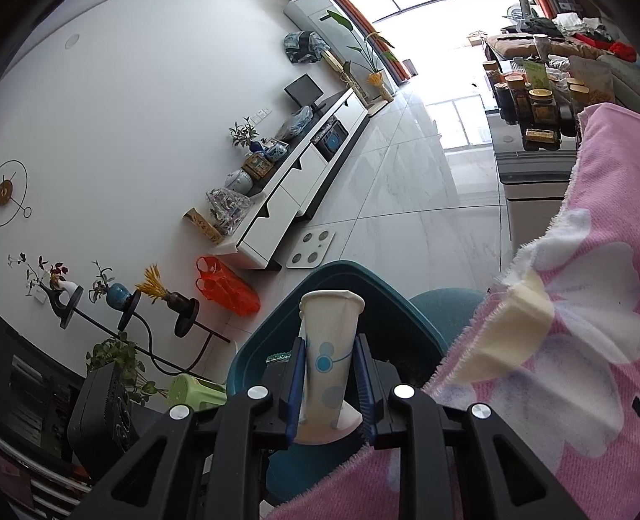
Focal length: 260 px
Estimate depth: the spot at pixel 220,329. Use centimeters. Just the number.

158

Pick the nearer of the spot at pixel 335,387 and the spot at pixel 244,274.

spot at pixel 335,387

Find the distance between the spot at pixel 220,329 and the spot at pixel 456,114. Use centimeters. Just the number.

233

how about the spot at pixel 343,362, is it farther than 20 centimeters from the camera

no

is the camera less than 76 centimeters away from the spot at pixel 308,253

no

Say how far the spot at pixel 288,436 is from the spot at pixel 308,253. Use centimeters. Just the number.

146

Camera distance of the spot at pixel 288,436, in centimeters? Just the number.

6

